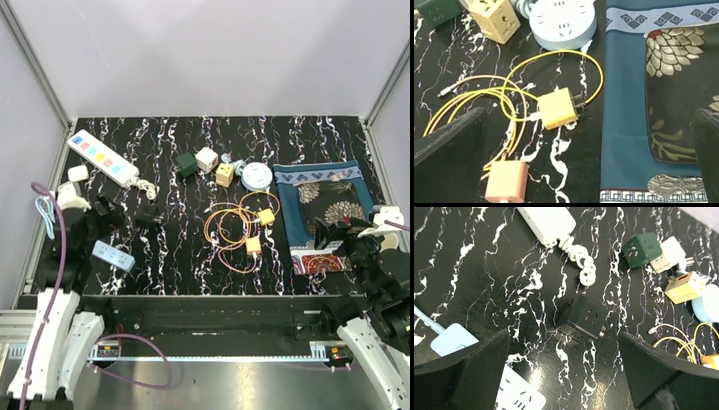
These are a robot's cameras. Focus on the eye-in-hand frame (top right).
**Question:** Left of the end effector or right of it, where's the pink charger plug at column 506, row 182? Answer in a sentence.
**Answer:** To line up with the pink charger plug at column 506, row 182, the gripper must shift left.

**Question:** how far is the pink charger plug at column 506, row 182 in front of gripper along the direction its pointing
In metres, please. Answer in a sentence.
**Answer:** Moving straight along its axis, the tool tip reaches the level of the pink charger plug at column 506, row 182 after 0.08 m.

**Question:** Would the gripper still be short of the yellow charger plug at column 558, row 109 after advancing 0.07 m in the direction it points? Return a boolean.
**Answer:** true

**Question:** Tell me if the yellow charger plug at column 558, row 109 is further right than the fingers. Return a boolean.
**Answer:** false

